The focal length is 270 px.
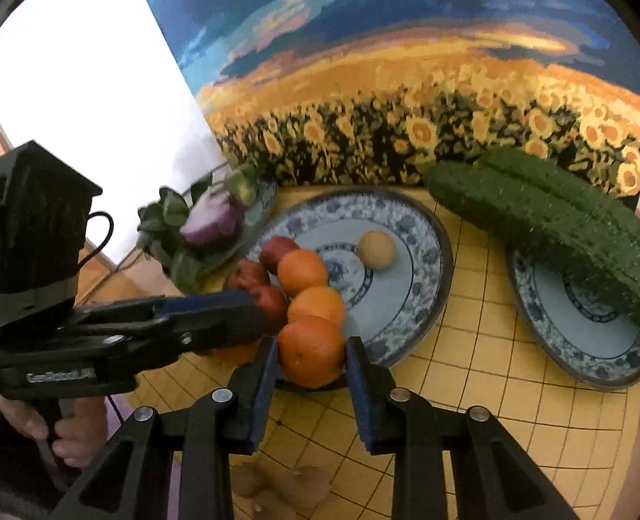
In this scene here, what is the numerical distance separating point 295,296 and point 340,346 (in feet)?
0.214

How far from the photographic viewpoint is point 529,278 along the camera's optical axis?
128 millimetres

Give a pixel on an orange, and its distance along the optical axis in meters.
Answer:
(311, 351), 0.110 meters

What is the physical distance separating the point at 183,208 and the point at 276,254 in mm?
157

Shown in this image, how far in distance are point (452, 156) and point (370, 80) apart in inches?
3.73

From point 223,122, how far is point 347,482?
38.6 cm

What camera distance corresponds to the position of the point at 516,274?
0.426 ft

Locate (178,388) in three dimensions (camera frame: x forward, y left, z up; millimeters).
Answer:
(184, 120, -108)

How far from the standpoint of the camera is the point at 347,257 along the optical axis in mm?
202

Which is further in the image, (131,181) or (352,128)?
(131,181)

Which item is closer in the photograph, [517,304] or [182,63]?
[517,304]

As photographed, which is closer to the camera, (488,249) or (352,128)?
(488,249)

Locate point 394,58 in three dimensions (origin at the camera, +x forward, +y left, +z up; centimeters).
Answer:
(16.0, -5.9, 16.0)

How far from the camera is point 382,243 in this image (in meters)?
0.172

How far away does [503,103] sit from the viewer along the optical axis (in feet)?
0.454

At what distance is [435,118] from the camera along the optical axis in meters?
0.181

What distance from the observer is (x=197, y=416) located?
6.1 cm

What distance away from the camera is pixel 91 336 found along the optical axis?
7.4 cm
